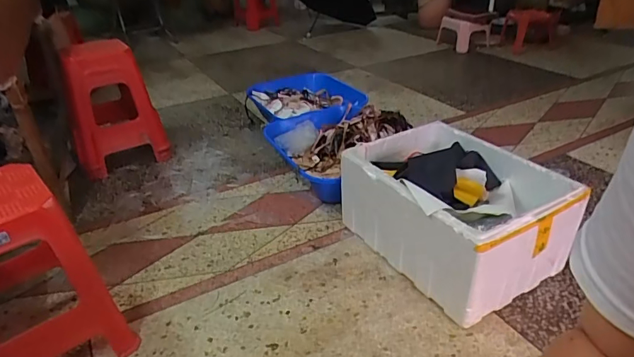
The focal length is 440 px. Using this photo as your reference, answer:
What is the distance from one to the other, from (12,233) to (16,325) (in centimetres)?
55.6

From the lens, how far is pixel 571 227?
50.40 inches

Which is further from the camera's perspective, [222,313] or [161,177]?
[161,177]

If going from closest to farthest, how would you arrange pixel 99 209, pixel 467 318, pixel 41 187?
pixel 41 187
pixel 467 318
pixel 99 209

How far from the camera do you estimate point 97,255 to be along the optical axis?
1.470 meters

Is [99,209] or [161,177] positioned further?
[161,177]

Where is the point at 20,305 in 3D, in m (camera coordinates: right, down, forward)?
(-0.863, 0.370, 1.283)

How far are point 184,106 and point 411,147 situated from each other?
5.081ft

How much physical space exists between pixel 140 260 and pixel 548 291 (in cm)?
125.0

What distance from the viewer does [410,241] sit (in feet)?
3.958

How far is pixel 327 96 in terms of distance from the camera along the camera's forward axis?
2.422 m

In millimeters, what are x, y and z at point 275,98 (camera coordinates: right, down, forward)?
(-216, -416, 2303)

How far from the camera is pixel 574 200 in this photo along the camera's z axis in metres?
1.151

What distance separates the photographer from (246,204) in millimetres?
1726

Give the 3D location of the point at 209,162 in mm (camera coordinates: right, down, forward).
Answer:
(-491, -73, 2013)

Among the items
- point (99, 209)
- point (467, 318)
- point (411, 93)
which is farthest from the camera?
point (411, 93)

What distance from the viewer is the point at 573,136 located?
6.730 ft

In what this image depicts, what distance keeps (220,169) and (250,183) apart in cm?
17.8

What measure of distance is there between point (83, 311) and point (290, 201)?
0.814 metres

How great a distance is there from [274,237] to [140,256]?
1.452 feet

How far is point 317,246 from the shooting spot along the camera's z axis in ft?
4.774

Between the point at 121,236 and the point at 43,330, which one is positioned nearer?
the point at 43,330

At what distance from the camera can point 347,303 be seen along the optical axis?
1.254 m
